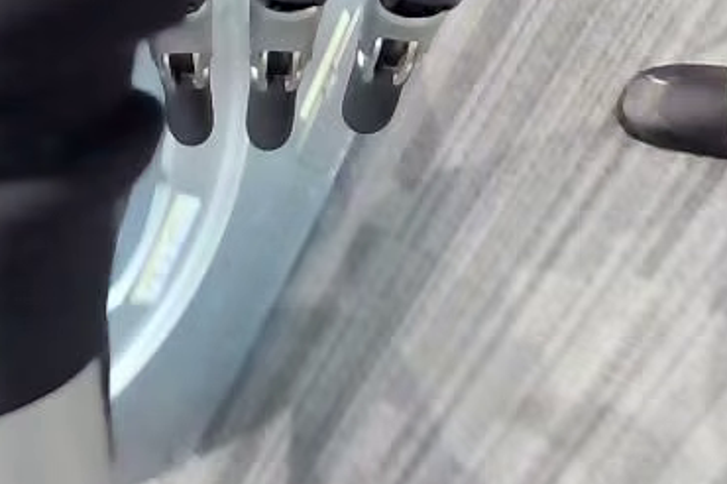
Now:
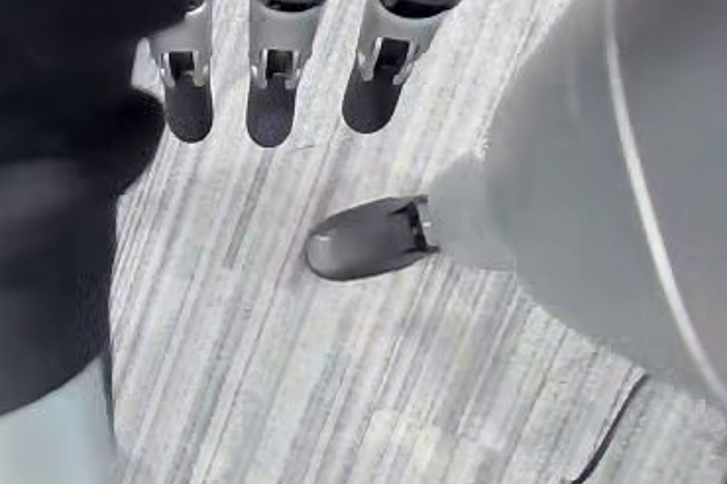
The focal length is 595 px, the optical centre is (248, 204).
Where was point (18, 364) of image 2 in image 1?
on the gripper
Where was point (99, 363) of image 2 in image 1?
on the gripper
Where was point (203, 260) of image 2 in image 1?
[603, 259]
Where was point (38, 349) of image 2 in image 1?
on the gripper
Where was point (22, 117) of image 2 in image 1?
on the gripper
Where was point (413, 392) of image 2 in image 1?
out of view
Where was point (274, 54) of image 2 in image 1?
on the gripper
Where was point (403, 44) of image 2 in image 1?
on the gripper
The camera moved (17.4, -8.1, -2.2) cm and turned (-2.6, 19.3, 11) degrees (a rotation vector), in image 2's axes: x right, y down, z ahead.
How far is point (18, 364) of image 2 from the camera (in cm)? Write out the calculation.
Match in image 1: it moves with the camera, so can't triangulate
Estimated depth ≈ 6.3 cm
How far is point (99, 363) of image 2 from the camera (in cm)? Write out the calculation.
Match in image 1: it moves with the camera, so can't triangulate
Estimated depth ≈ 7.4 cm
